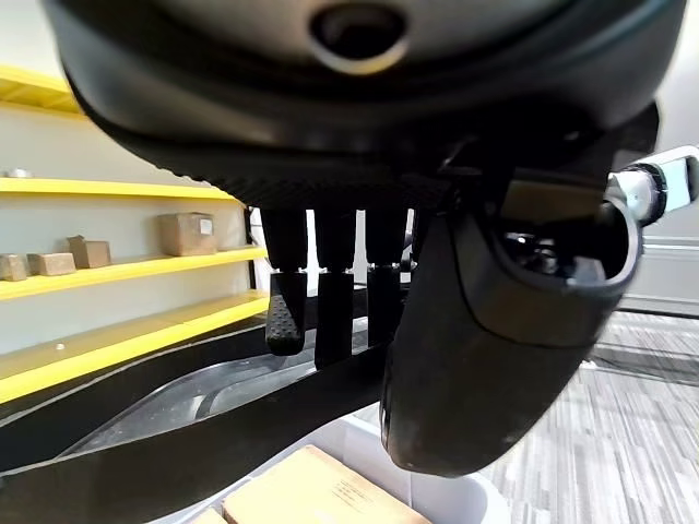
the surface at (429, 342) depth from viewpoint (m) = 0.071
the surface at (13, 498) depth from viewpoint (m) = 0.073
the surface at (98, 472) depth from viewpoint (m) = 0.077
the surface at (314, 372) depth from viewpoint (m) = 0.101
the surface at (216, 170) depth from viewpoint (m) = 0.064
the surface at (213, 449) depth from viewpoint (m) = 0.087
